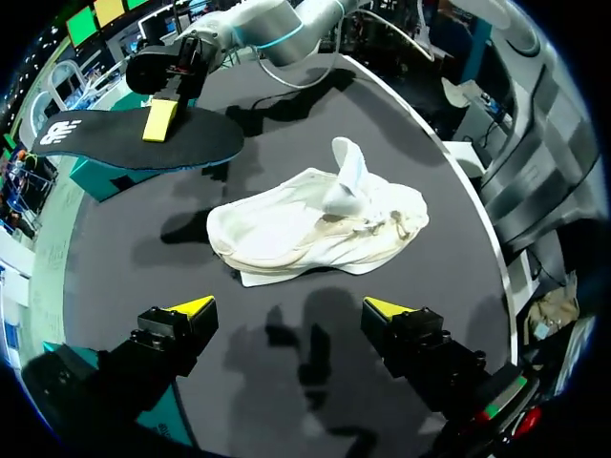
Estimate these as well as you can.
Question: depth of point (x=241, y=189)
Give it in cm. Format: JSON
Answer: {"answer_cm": 33.3}

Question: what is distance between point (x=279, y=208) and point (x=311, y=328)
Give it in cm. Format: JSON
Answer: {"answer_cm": 15.7}

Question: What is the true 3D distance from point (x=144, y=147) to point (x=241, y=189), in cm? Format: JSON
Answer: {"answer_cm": 21.3}

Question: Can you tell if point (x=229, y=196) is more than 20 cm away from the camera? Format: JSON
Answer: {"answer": true}

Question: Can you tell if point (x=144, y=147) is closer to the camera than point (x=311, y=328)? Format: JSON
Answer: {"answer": true}

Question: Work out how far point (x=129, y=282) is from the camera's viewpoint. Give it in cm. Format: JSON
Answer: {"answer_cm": 26.4}

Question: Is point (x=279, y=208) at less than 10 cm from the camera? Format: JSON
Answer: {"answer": false}

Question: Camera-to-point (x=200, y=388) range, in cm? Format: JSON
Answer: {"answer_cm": 19.6}

